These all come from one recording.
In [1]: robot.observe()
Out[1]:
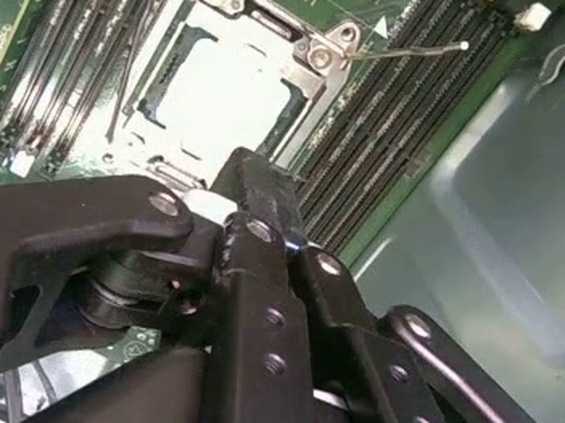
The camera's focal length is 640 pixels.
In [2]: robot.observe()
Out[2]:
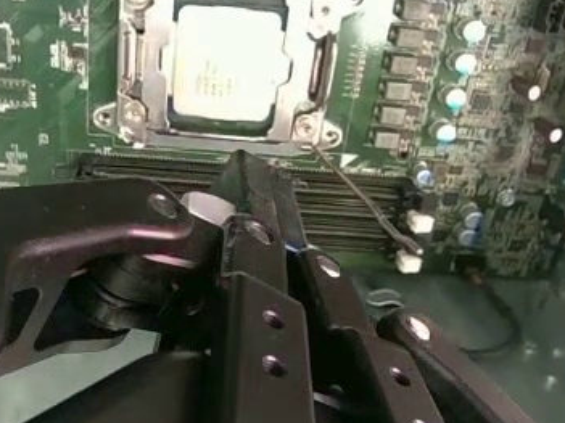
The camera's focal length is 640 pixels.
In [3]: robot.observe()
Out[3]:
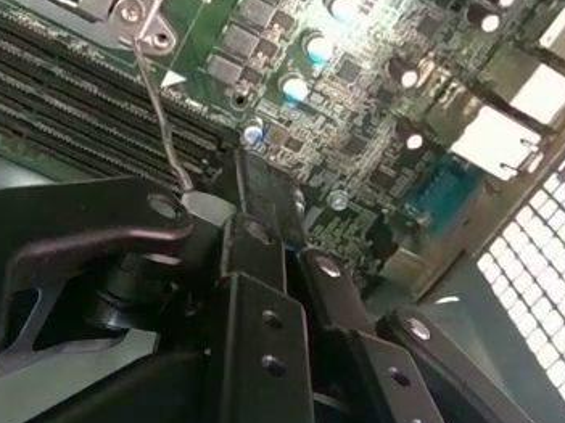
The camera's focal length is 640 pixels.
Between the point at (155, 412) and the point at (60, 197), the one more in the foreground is the point at (155, 412).
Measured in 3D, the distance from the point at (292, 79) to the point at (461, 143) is 6 cm.
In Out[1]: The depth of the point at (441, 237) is 25 cm.
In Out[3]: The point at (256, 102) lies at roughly 22 cm from the camera.
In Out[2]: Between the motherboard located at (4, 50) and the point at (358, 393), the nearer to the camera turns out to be the point at (358, 393).
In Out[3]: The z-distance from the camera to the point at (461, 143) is 20 cm.
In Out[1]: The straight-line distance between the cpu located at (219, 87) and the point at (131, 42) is 4 cm.
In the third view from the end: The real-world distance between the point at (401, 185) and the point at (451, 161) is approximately 2 cm.
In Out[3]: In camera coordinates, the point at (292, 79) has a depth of 21 cm.
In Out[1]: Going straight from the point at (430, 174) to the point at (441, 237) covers 4 cm.
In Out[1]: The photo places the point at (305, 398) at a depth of 8 cm.
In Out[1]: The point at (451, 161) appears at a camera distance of 28 cm.
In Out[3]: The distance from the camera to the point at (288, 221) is 14 cm.
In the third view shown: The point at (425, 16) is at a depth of 21 cm.
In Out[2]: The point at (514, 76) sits 27 cm from the camera.
